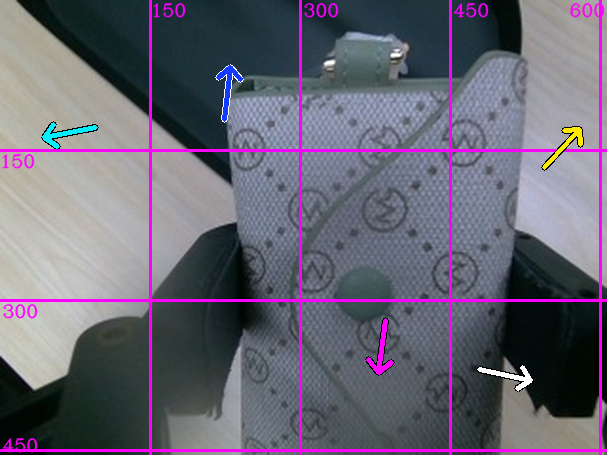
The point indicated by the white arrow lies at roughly 76 millimetres from the camera.
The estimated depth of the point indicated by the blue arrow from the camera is 221 millimetres.
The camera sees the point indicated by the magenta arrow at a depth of 80 millimetres.
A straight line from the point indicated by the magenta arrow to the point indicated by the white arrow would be 29 millimetres long.
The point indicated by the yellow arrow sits 182 millimetres from the camera.
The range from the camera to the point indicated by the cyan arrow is 253 millimetres.
